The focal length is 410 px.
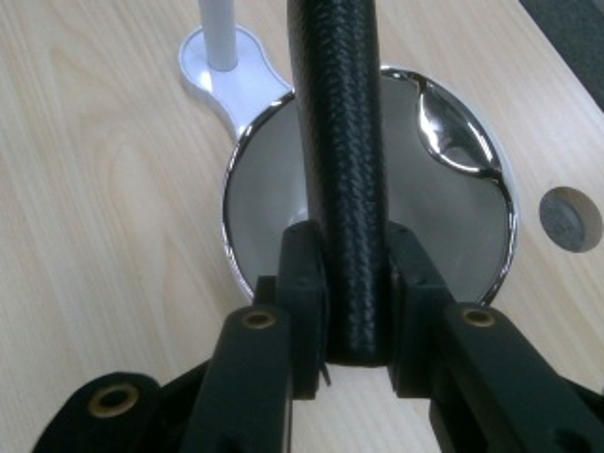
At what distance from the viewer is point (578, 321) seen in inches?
10.55

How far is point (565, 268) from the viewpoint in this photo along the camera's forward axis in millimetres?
278

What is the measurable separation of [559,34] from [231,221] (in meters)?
1.490

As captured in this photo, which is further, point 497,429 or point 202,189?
point 202,189

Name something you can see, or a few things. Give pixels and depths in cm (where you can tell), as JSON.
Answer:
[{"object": "woven leather texture", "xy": [342, 159], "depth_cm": 8.9}, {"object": "shiny metal dish", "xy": [463, 210]}]

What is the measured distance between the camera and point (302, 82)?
9.3 centimetres

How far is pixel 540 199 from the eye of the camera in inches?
11.51

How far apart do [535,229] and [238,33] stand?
24.8 cm

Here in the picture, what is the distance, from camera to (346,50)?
0.088 m

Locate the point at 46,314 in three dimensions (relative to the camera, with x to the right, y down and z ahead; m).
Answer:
(-0.144, 0.050, 0.232)

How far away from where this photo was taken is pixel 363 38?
8.9cm

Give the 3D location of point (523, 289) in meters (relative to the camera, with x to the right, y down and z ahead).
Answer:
(0.148, 0.042, 0.270)

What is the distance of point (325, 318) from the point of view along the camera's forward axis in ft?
0.279

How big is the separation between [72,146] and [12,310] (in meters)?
0.105

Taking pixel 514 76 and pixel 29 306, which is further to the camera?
pixel 514 76

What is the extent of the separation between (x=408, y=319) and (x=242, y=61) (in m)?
0.246

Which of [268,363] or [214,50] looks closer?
[268,363]

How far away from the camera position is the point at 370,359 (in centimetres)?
8.7
